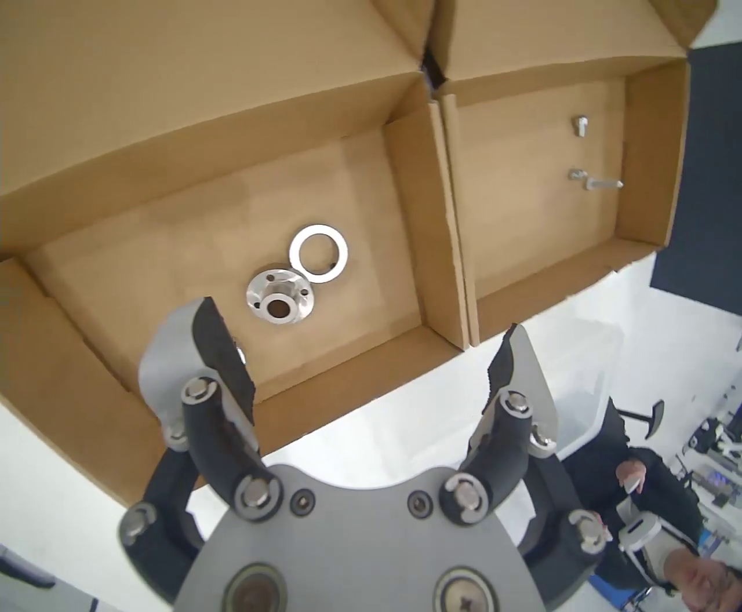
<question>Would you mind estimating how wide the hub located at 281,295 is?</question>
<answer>6cm</answer>
